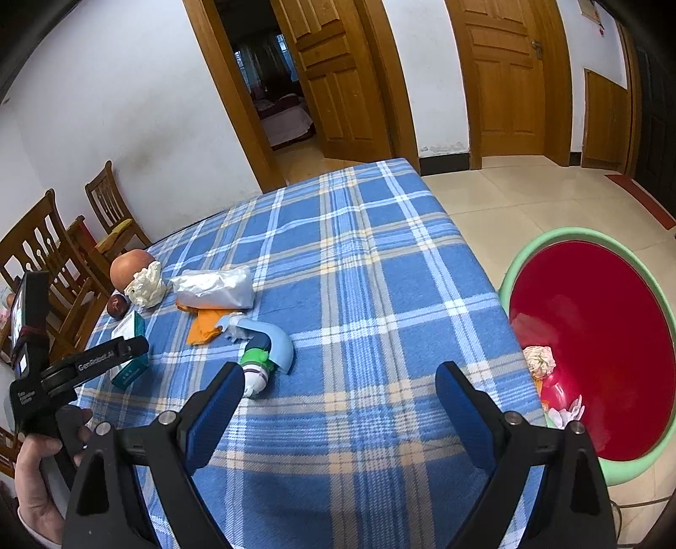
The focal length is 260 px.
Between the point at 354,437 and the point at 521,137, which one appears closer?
the point at 354,437

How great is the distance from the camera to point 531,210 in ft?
3.331

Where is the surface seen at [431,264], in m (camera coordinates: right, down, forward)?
(0.071, -0.023, 0.190)

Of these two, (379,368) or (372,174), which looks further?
(372,174)

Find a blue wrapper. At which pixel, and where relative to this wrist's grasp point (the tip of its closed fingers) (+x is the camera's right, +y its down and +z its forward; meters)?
(281, 342), offset (-0.038, -0.005, 0.033)

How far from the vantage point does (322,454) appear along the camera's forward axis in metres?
0.123

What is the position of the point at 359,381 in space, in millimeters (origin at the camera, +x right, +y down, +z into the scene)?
(12, 52, 147)

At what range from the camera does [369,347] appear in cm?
16.0

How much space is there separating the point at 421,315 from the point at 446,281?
0.116 ft

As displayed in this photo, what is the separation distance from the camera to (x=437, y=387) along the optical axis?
0.359 ft

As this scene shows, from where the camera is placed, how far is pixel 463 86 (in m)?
0.994

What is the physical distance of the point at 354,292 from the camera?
0.634 feet

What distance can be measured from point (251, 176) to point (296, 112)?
6.221 ft

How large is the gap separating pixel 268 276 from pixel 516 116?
2108mm

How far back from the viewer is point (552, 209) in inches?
38.53

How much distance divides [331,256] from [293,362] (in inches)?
4.00

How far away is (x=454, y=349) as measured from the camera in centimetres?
14.2
